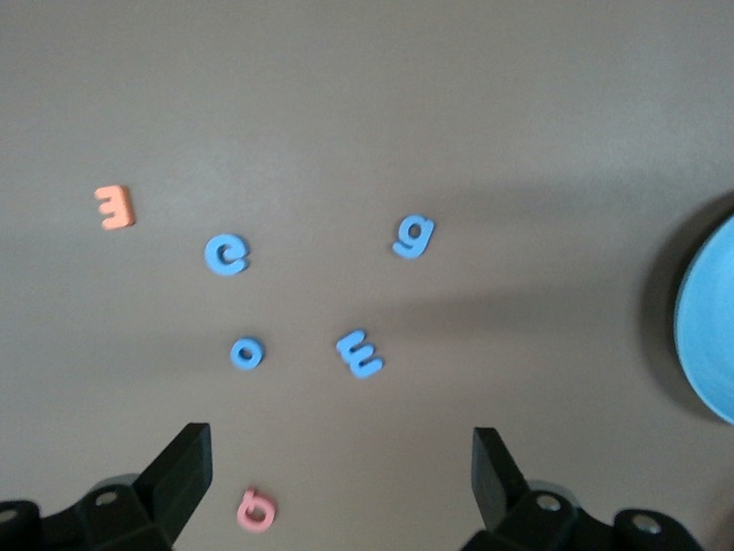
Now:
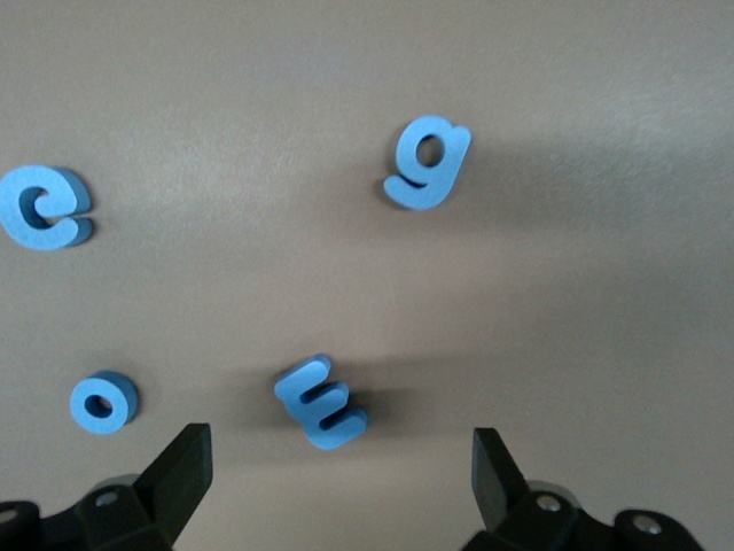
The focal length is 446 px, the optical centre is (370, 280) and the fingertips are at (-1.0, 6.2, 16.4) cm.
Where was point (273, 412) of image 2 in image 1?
[335, 358]
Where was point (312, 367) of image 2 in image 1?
[355, 335]
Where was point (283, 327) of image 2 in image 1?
[341, 314]
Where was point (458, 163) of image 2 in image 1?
[427, 237]
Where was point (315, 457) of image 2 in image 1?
[356, 382]
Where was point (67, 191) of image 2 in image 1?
[239, 246]
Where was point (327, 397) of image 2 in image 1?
[362, 350]
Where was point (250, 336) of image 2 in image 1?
[324, 319]
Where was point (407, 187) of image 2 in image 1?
[404, 248]
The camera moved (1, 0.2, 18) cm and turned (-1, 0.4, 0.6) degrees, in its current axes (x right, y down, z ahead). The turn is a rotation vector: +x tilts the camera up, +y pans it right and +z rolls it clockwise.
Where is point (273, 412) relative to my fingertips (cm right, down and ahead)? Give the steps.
In image 1: (335, 358)
Lens distortion: small
With the camera's turn undone = (335, 358) rotated by (1, -0.4, -0.6) degrees = (333, 350)
Shift in y = 350 - 412 = -62 px
Pixels from centre = 350 - 280 = 70 px
Depth = (focal length * move down - pixels from centre * move ahead) / shift = (446 * 0.2 - 70 * 18) / (-62) = (89.2 - 1260) / (-62) = -1170.8 / (-62) = 18.9 cm
Right of the camera = (x - centre x) * depth / focal length = (273 - 370) * 18.9 / 446 = -4.1 cm
Down from the camera = (y - centre y) * depth / focal length = (412 - 280) * 18.9 / 446 = 5.6 cm
From the fingertips = (right, down, depth) - fingertips = (-4.1, 5.6, 18.9) - (-1.0, 6.2, 16.4) = (-3.1, -0.6, 2.5) cm
Between the fingers? no
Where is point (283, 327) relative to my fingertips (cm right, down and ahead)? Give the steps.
In image 1: (341, 314)
Lens distortion: small
With the camera's turn undone = (341, 314) rotated by (1, -0.4, -0.6) degrees = (338, 307)
Shift in x = 338 - 283 = 55 px
Pixels from centre = 338 - 370 = -32 px
Depth = (focal length * move right - pixels from centre * move ahead) / shift = (446 * 1 - (-32) * 18) / 55 = (446 - (-576)) / 55 = 1022 / 55 = 18.6 cm
Right of the camera = (x - centre x) * depth / focal length = (283 - 370) * 18.6 / 446 = -3.6 cm
Down from the camera = (y - centre y) * depth / focal length = (327 - 280) * 18.6 / 446 = 2.0 cm
From the fingertips = (right, down, depth) - fingertips = (-3.6, 2.0, 18.6) - (-1.0, 6.2, 16.4) = (-2.6, -4.2, 2.2) cm
Between the fingers? no
